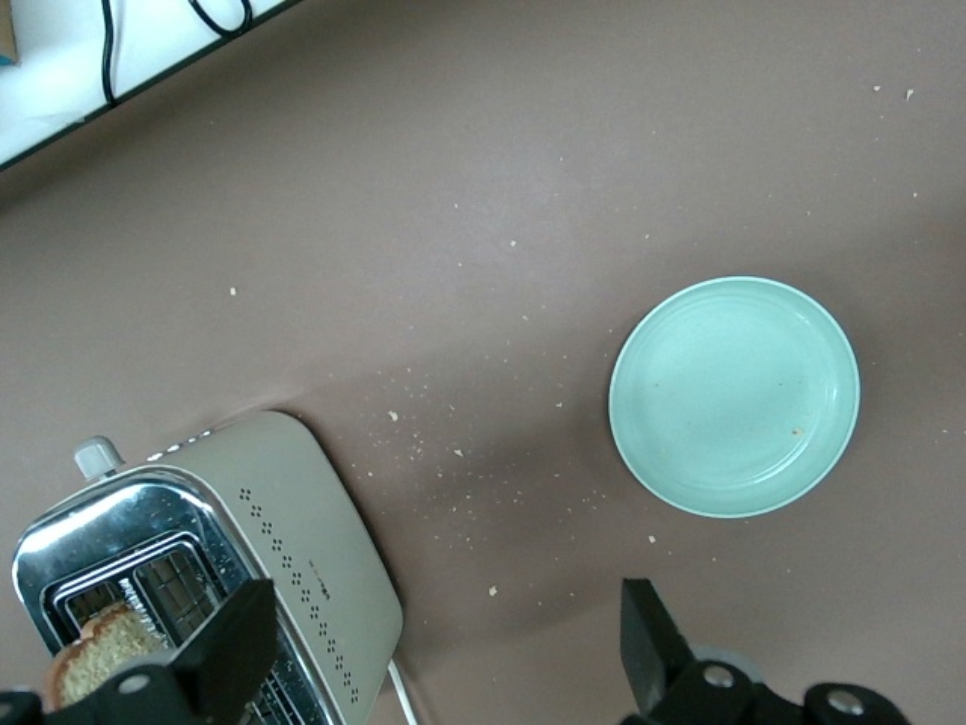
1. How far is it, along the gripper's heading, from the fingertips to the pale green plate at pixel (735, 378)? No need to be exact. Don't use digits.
thirty-two centimetres
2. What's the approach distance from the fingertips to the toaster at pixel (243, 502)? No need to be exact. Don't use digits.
twenty centimetres
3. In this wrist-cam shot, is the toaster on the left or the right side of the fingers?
left
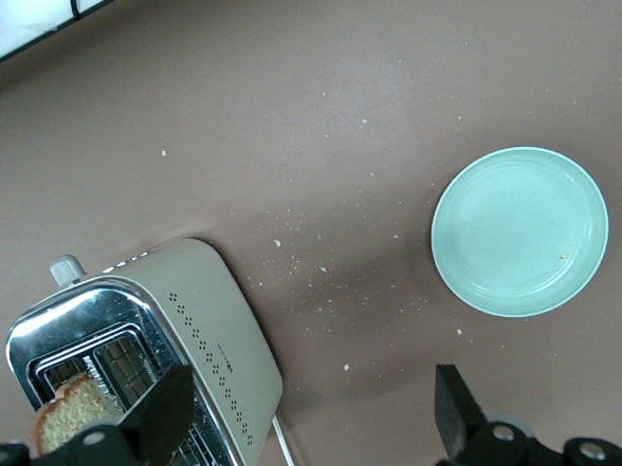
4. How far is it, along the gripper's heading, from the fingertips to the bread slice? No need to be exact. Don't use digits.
eighteen centimetres
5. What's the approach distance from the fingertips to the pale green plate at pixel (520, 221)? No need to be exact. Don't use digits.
thirty-two centimetres
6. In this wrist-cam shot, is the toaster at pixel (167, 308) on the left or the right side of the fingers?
left
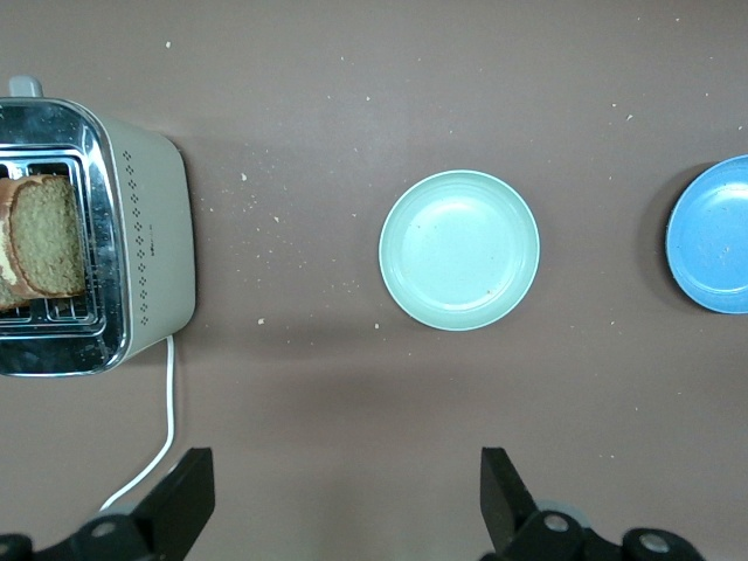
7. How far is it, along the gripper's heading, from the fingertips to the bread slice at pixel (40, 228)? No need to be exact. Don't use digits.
twenty-two centimetres
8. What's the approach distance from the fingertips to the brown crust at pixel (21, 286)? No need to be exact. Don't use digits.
twenty centimetres
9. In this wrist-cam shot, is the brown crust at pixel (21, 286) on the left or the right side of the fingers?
left
